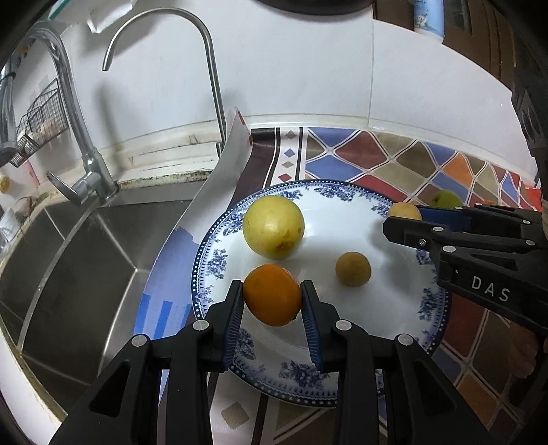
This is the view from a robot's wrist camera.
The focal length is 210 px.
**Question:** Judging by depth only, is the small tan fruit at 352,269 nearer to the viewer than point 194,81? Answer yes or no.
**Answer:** yes

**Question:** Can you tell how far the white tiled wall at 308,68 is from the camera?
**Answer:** Its depth is about 24.5 centimeters.

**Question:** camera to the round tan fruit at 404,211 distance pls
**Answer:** Roughly 13.7 centimeters from the viewpoint.

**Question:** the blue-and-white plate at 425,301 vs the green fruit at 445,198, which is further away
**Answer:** My answer is the green fruit.

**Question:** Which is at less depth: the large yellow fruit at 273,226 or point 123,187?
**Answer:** The large yellow fruit at 273,226, I think.

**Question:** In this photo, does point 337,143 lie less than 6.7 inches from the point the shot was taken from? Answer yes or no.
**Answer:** no

